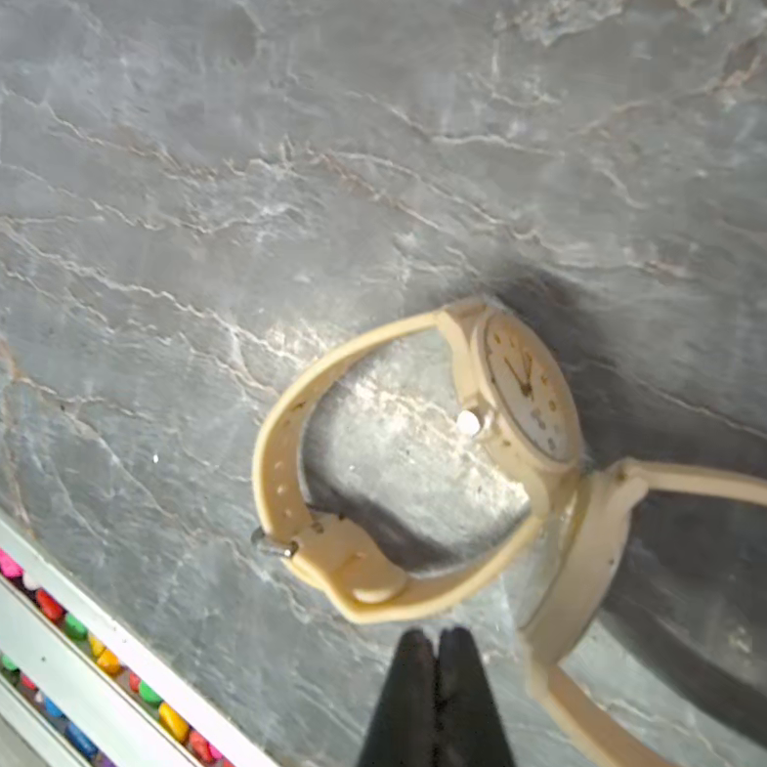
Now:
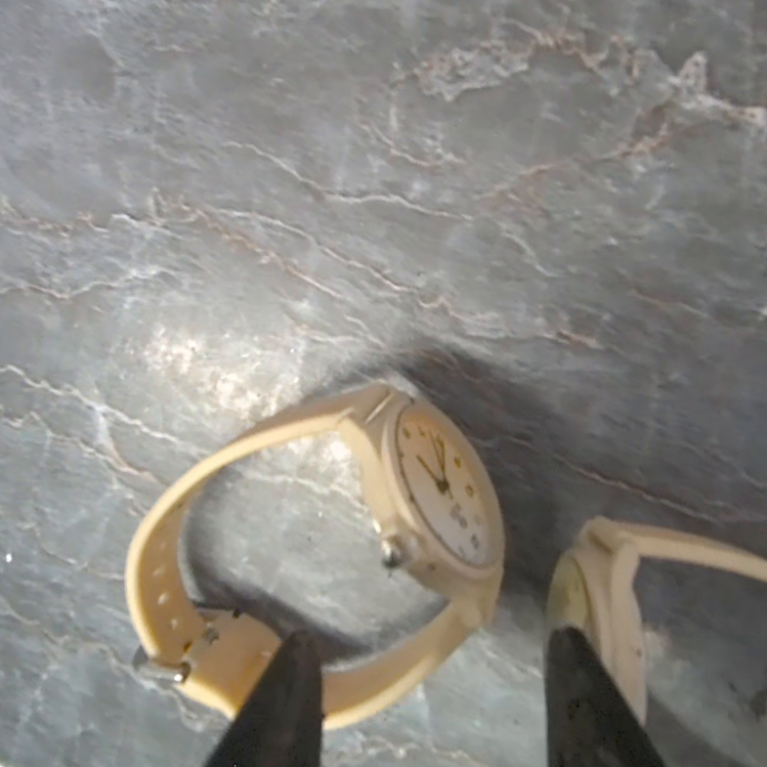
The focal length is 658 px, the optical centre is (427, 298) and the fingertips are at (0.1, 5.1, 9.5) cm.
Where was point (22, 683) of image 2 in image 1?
[162, 568]
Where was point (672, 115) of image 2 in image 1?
[765, 49]
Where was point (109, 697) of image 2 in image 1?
[232, 586]
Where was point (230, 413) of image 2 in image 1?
[342, 334]
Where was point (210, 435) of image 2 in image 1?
[324, 351]
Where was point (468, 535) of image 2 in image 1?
[546, 437]
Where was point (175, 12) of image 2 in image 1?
out of view
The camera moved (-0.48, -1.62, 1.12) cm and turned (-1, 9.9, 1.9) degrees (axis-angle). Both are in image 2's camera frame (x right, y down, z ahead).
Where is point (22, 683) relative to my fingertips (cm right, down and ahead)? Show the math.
In image 1: (162, 568)
Lens distortion: small
Without the rotation = (162, 568) rotated by (1, -9.9, -1.9) degrees = (31, 590)
Parallax in y = 590 - 683 = -93 px
Pixels from centre = 590 - 298 = 292 px
Depth = (focal length · move down - pixels from centre · move ahead) / parallax = (658 · (-1.62) - 292 · 1.12) / (-93) = (-1065.96 - 327.04) / (-93) = -1393 / (-93) = 15.0 cm
Right of the camera ≈ -9.2 cm
Down from the camera ≈ 8.2 cm
From the fingertips = (right, down, depth) - fingertips = (-9.2, 8.2, 15.0) - (0.1, 5.1, 9.5) = (-9.3, 3.1, 5.5) cm
Between the fingers? no
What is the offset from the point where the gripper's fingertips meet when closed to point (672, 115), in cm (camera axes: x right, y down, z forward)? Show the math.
In image 1: (765, 49)
Lens distortion: small
Without the rotation = (765, 49) rotated by (1, -9.9, -1.9) degrees = (626, 45)
Parallax in y = 45 - 115 = -70 px
Pixels from centre = 45 - 298 = -253 px
Depth = (focal length · move down - pixels from centre · move ahead) / parallax = (658 · (-1.62) - (-253) · 1.12) / (-70) = (-1065.96 - (-283.36)) / (-70) = -782.6 / (-70) = 11.2 cm
Right of the camera ≈ 4.2 cm
Down from the camera ≈ -2.9 cm
From the fingertips = (right, down, depth) - fingertips = (4.2, -2.9, 11.2) - (0.1, 5.1, 9.5) = (4.1, -8.0, 1.7) cm
Between the fingers? no
